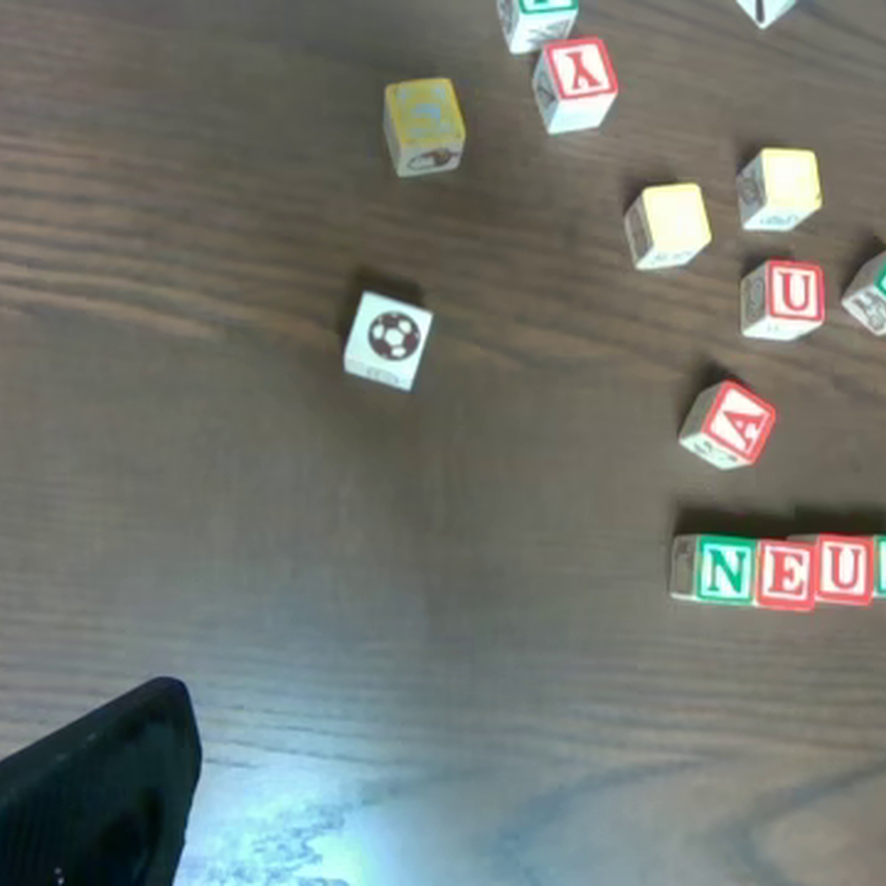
Someone meant to say 'the left one' of the yellow-faced cube at (424, 124) and the patterned cube at (781, 180), as the camera sees them, but said 'the right one' by mistake. Which did they intend, the yellow-faced cube at (424, 124) or the patterned cube at (781, 180)?

the yellow-faced cube

To guard the yellow-faced cube at (424, 124) against a sideways collision with the patterned cube at (781, 180), on which side of the yellow-faced cube at (424, 124) should a bumper go, left or right?

right

